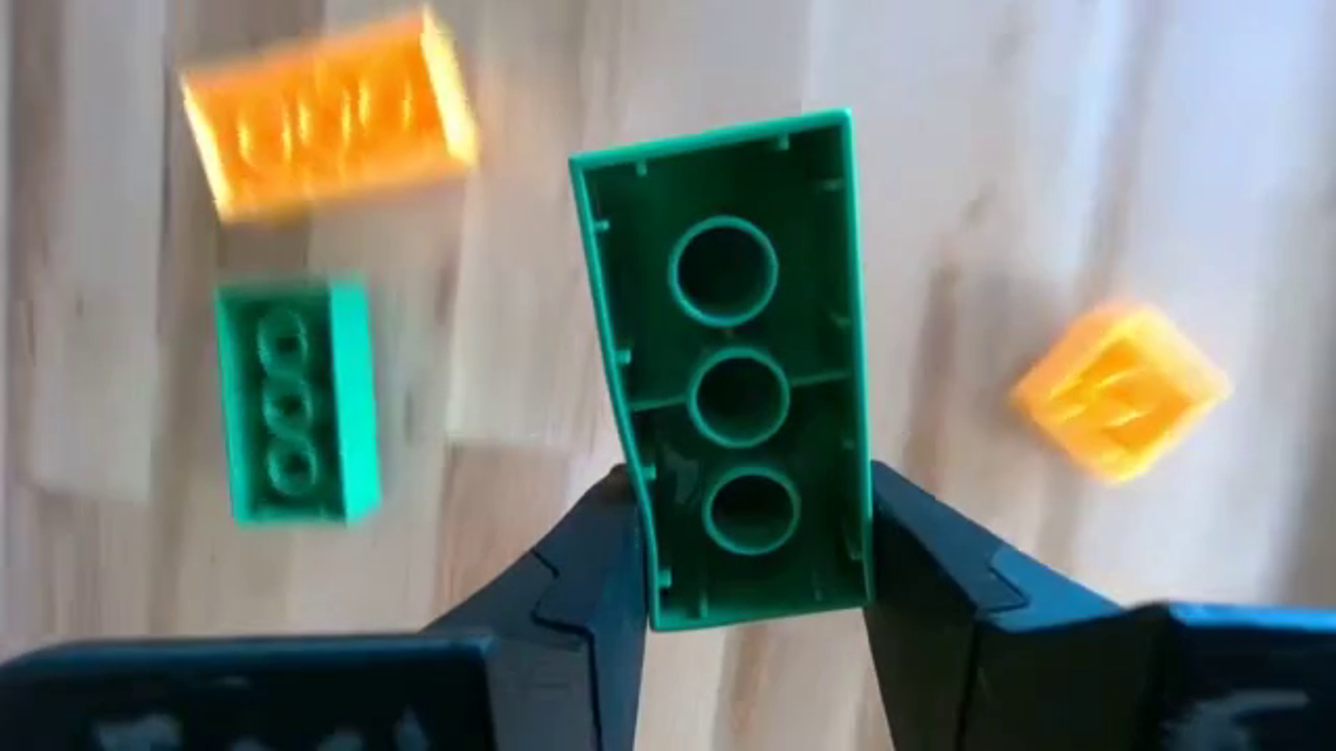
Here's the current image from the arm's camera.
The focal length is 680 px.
Putting the green block near (x=717, y=209) and the small orange block near (x=330, y=117) in a lunchbox without changing their sideways order in the image, on which side does the small orange block near (x=330, y=117) end up: left or right?

left

If the green block near (x=717, y=209) is tapped gently on its right side as the camera sees it, so it shifts a bit, are the small orange block near (x=330, y=117) and the green block near (x=717, y=209) further apart or closer together afterwards?

closer together

